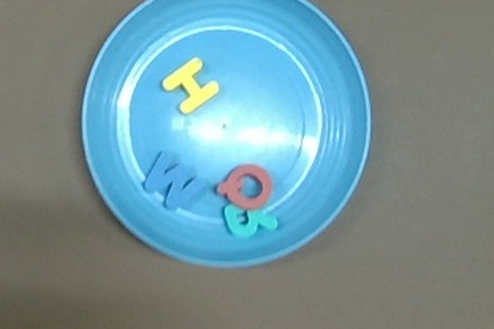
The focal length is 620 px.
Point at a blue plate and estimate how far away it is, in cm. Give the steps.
Location: (225, 75)
Endpoints: (83, 121), (369, 121)
Apparent size = 369 - 83 = 286 px
Physical size ≈ 19.5 cm
Distance from the camera = focal length × physical size / apparent size = 620 × 19.5 / 286 = 42.3 cm
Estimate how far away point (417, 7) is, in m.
0.440
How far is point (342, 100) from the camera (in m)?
0.429
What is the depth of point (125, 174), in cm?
43.0
